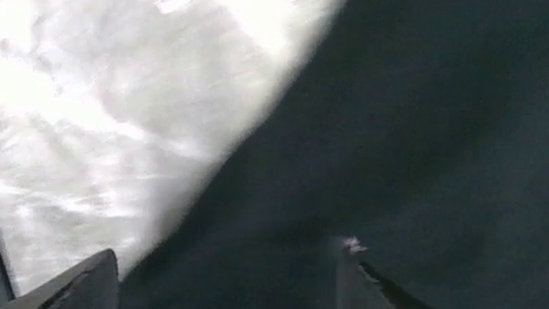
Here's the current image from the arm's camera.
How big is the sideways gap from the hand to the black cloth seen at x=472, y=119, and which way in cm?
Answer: Right by 7.9 cm.
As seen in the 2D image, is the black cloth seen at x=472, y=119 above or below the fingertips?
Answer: Above.
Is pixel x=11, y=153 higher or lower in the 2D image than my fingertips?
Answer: Higher.
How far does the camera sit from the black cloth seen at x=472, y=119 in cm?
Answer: 17.1 cm.
